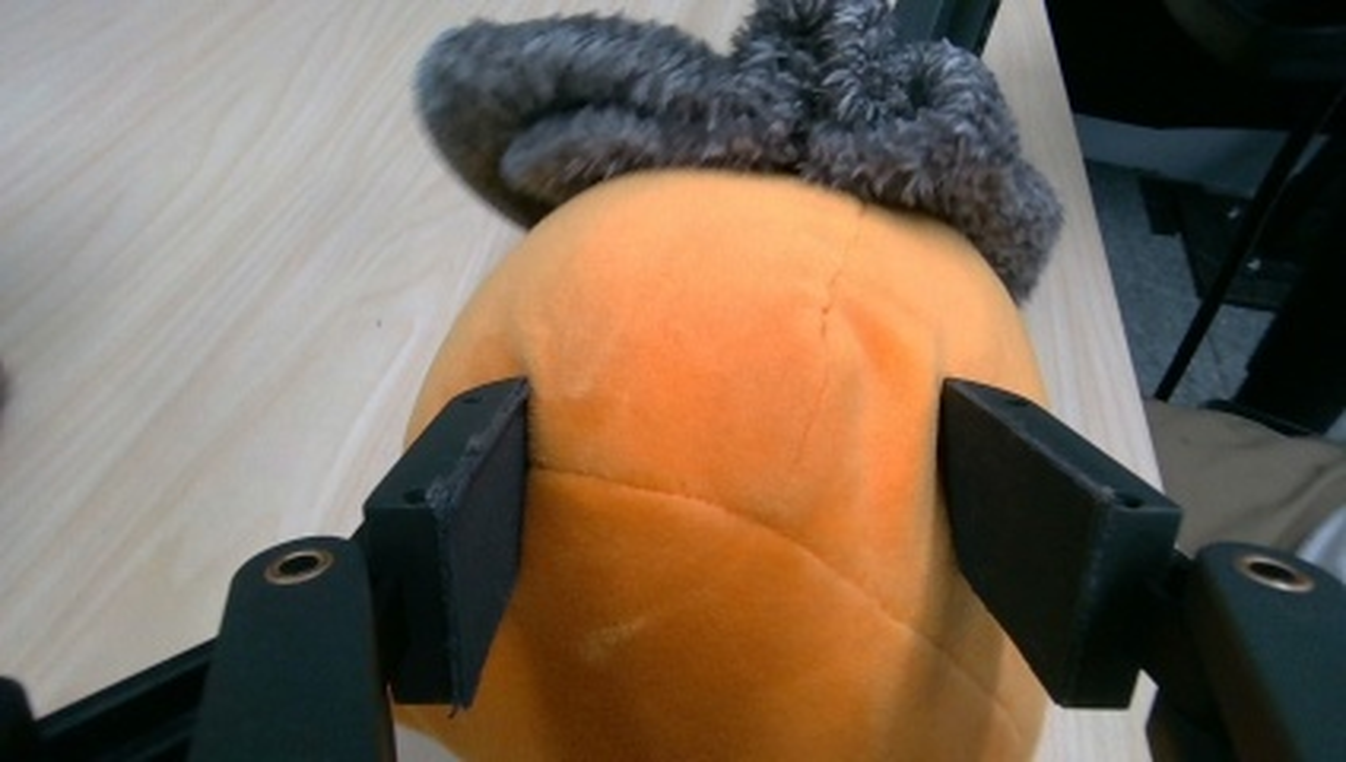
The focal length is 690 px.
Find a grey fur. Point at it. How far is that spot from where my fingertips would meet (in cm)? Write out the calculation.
Where the fingertips would meet: at (735, 420), depth ~ 11.2 cm
Grey fur: at (566, 103), depth ~ 10.9 cm
Ahead = object depth - fingertip depth = 10.9 - 11.2 = -0.3 cm
Right of the fingertips ~ -2.7 cm
Down from the fingertips ~ -5.1 cm
Distance = sqrt(ahead**2 + right**2 + down**2) = sqrt((-0.3)**2 + (-2.7)**2 + (-5.1)**2) = 5.8 cm
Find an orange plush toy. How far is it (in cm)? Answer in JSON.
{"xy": [741, 303], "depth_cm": 8.8}
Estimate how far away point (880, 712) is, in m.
0.08
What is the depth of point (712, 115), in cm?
10.0
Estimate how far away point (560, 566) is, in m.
0.09
